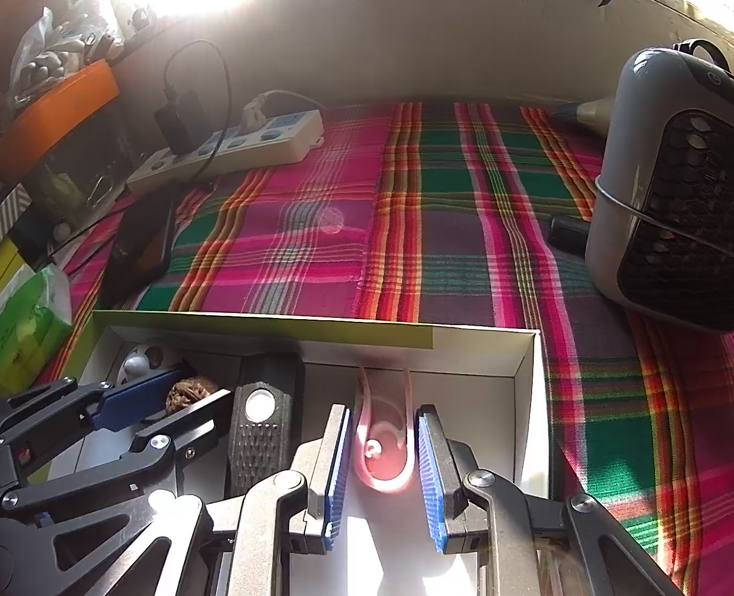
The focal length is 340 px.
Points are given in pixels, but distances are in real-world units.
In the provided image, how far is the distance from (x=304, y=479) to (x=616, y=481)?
0.396 ft

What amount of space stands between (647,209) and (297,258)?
0.602 feet

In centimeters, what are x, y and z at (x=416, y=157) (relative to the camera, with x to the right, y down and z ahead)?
(3.9, -11.6, 25.9)

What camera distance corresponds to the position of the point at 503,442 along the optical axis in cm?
11.3

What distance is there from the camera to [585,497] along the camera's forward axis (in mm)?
59

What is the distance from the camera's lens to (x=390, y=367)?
0.138m

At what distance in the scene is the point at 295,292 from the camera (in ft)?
0.598

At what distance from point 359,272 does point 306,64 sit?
33.6 centimetres

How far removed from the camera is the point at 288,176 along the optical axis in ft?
0.889

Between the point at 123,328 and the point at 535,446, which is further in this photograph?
the point at 123,328

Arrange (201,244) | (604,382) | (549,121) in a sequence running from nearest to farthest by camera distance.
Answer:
(604,382), (201,244), (549,121)

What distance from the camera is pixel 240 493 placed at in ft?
0.323

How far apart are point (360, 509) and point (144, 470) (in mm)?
78

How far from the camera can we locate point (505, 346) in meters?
0.113

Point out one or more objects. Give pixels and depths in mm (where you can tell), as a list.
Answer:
- round white button (262, 418): 114 mm
- grey fan heater (701, 193)
- brown walnut (191, 391): 126 mm
- white round gadget (139, 366): 139 mm
- translucent pink plastic clip (383, 451): 108 mm

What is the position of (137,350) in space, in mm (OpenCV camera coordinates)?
(-121, 24, 146)

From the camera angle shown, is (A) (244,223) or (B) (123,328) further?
(A) (244,223)

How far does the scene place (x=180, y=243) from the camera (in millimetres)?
240
